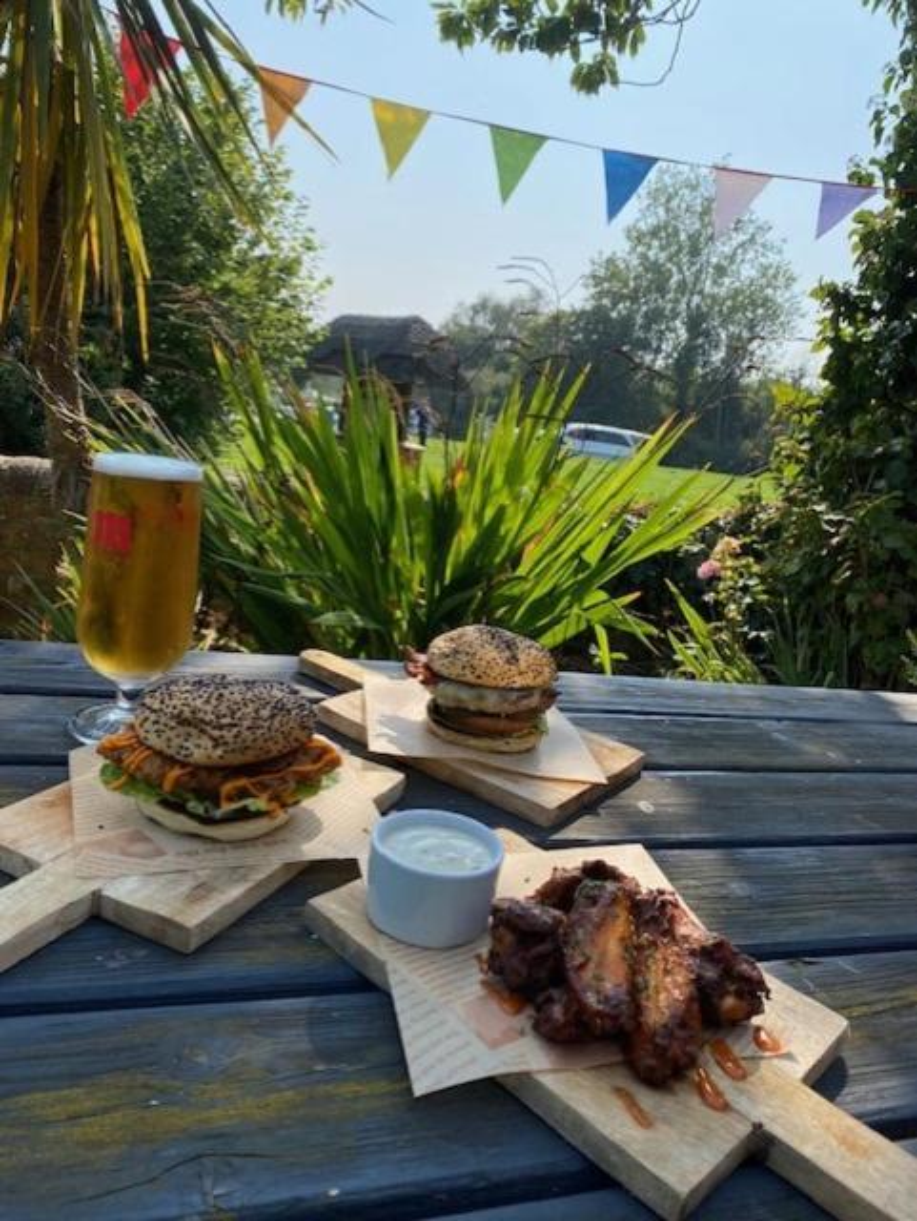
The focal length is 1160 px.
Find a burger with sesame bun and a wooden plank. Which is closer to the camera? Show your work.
Burger with sesame bun: at (220, 756), depth ≈ 68.5 cm
Wooden plank: at (464, 771), depth ≈ 84.0 cm
Comparison: 68.5 < 84.0
Answer: burger with sesame bun
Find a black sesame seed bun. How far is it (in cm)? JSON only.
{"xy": [224, 720], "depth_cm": 69.9}
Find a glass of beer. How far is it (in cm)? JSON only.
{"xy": [138, 577], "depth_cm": 79.6}
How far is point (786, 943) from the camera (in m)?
0.68
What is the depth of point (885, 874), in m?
0.78
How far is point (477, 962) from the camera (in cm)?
60.8
